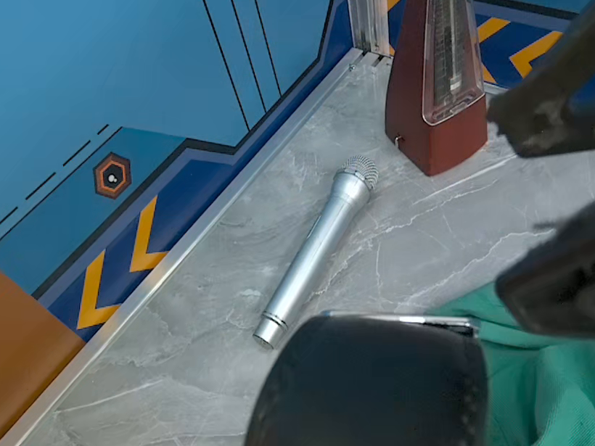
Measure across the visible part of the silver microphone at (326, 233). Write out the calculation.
Actual span ≈ 23.8 cm
Edges: (266, 347), (367, 158)
Span in the image = sqrt((367 - 266)^2 + (347 - 158)^2) = 214 px
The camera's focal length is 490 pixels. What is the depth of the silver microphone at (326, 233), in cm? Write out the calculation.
Depth = focal length * actual span / span in the image = 490 * 23.8 / 214 = 54.5 cm
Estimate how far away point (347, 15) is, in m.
0.744
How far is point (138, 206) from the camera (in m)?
0.556
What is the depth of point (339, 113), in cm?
67.8
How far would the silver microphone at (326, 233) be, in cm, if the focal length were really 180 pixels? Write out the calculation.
Depth = focal length * actual span / span in the image = 180 * 23.8 / 214 = 20.0 cm
